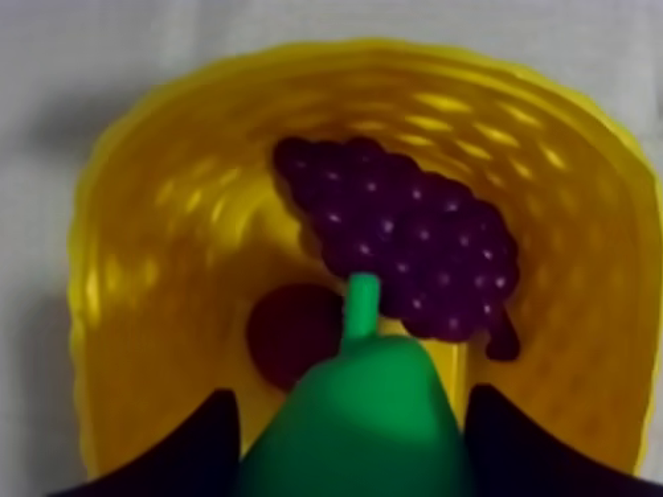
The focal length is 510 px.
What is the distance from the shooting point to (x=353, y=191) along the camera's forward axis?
203 millimetres

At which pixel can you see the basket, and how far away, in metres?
(162, 131), 0.158 metres

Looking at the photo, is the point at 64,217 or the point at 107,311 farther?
the point at 64,217

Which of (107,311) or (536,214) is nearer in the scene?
(107,311)

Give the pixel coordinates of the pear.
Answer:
[360,415]

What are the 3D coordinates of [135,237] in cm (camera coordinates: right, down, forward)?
(-7.1, -0.4, 17.7)

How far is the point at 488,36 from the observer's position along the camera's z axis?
0.25 meters

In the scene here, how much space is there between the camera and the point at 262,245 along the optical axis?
229 mm

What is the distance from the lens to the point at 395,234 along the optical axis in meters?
0.20

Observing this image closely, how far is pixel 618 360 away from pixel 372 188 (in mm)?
117

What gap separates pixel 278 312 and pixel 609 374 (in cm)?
13.9

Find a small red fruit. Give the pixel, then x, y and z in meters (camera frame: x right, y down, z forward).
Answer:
[293,331], at (-0.017, 0.036, 0.219)

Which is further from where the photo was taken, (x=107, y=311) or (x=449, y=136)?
(x=449, y=136)

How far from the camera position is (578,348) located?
18.2 cm

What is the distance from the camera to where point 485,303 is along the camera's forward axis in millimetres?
206

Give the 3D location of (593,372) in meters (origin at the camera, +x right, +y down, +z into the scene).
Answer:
(0.100, 0.047, 0.174)

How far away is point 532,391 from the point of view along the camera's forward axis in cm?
20.5

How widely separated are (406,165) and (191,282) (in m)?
0.10

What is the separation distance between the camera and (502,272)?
20.5 centimetres

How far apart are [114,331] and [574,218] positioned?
17.3 centimetres
